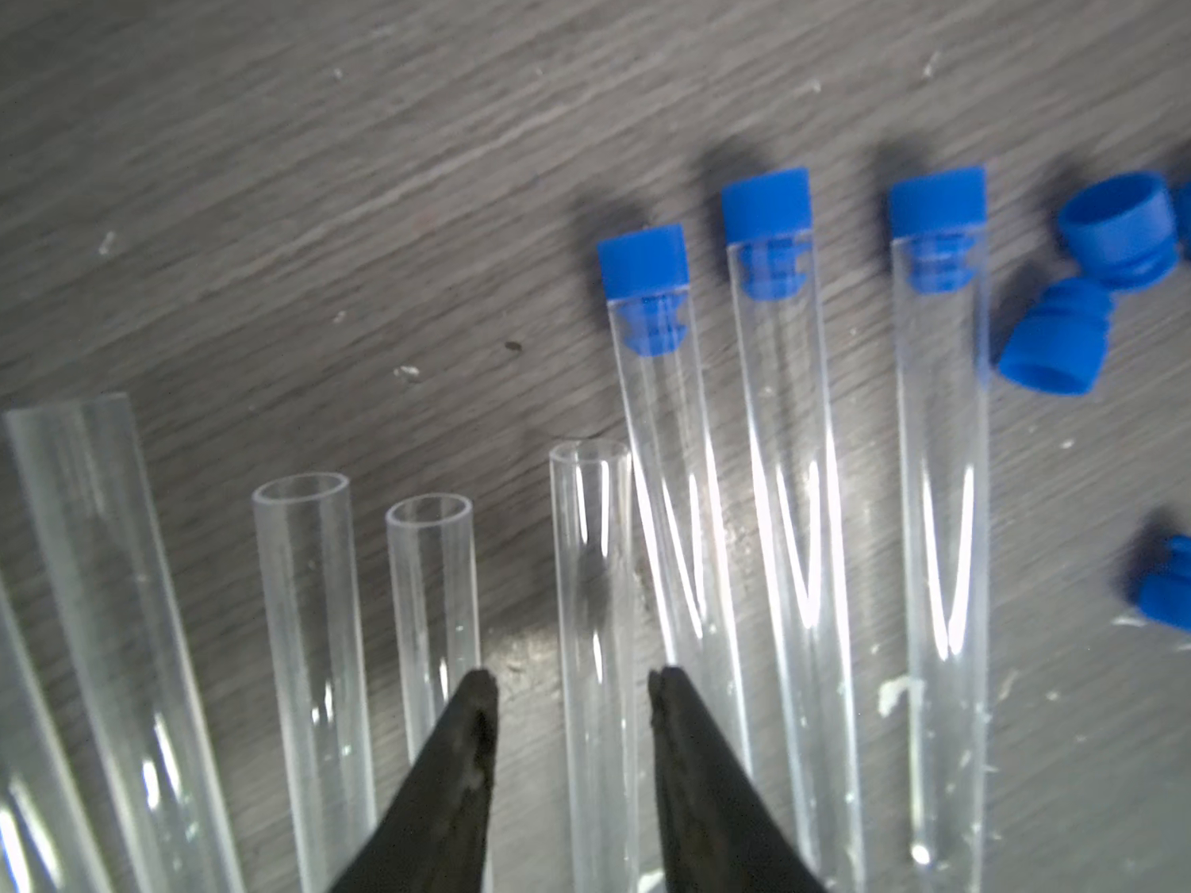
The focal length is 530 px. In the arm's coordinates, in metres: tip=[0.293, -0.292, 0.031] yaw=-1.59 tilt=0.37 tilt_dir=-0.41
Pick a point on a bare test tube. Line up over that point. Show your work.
Bare test tube: pixel (77, 454)
Going straight down, the gripper lands at: (544, 648)
Offset right in the image ≈ -0.083 m
Offset up in the image ≈ 0.042 m
Image right, in the arm's axes = (cos(yaw), sin(yaw)) = (cos(-1.59), sin(-1.59)) = (-0.019, -1.000)
Image up, in the arm's axes = (-sin(yaw), cos(yaw)) = (1.000, -0.019)
Move = offset right · image right + offset up · image up = -0.083 · (-0.019, -1.000) + 0.042 · (1.000, -0.019) = (0.044, 0.082) m
Target = tip + move = (0.293, -0.292) + (0.044, 0.082) = (0.337, -0.210) m
Length of the move = √(0.044² + 0.082²) = 0.093 m
Lined up before the move (within 0.02 m)? 0.093 ≥ 0.02, so no
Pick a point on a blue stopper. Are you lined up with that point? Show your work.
Blue stopper: pixel (1119, 216)
Going straight down, the gripper lands at: (544, 648)
Offset right in the image ≈ 0.108 m
Offset up in the image ≈ 0.081 m
Image right, in the arm's axes = (cos(yaw), sin(yaw)) = (cos(-1.59), sin(-1.59)) = (-0.019, -1.000)
Image up, in the arm's axes = (-sin(yaw), cos(yaw)) = (1.000, -0.019)
Move = offset right · image right + offset up · image up = 0.108 · (-0.019, -1.000) + 0.081 · (1.000, -0.019) = (0.079, -0.110) m
Target = tip + move = (0.293, -0.292) + (0.079, -0.110) = (0.372, -0.402) m
Length of the move = √(0.079² + (-0.110)²) = 0.135 m
Lined up (within 0.02 m)? 0.135 ≥ 0.02, so no
